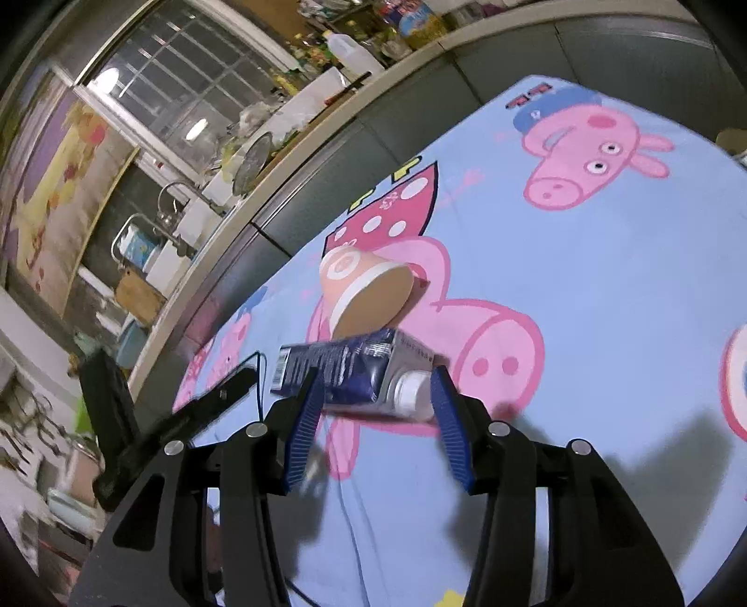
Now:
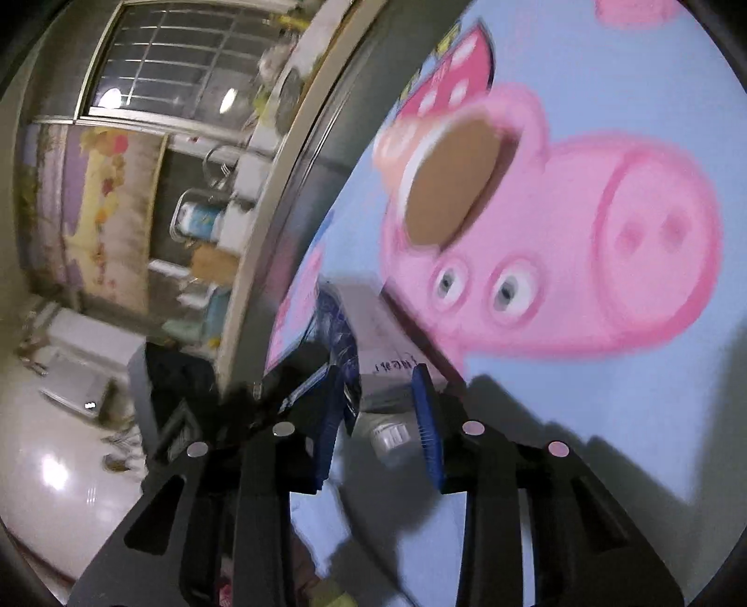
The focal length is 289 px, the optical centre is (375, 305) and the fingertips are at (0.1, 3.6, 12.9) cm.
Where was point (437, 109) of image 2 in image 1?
[377, 234]
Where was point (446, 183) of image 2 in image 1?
[371, 306]
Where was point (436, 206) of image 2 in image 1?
[360, 320]
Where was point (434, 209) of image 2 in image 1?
[358, 322]
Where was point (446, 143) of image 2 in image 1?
[382, 281]
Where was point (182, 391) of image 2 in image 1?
[126, 403]
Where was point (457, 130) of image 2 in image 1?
[391, 274]
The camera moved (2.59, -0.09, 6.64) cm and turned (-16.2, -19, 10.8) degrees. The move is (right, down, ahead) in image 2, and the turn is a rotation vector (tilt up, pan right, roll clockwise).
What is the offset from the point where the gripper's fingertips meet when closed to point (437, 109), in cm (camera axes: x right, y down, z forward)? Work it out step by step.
In image 1: (377, 234)
Lens distortion: too large to triangulate
Estimated depth ≈ 21.3 cm
Right of the camera ≈ 5.6 cm
Down from the camera ≈ -17.8 cm
From the fingertips = (right, down, depth) − fingertips = (5.6, -17.8, 21.3) − (0.1, 3.6, 12.9) = (5.5, -21.4, 8.4) cm
Would the fingertips close on that exact spot? no
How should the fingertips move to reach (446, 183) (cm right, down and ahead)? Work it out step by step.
In image 1: (371, 306)
Lens distortion: too large to triangulate
Estimated depth ≈ 13.3 cm
Right of the camera ≈ 3.6 cm
Down from the camera ≈ -6.2 cm
From the fingertips = (right, down, depth) − fingertips = (3.6, -6.2, 13.3) − (0.1, 3.6, 12.9) = (3.5, -9.8, 0.4) cm
Would the fingertips close on that exact spot? no
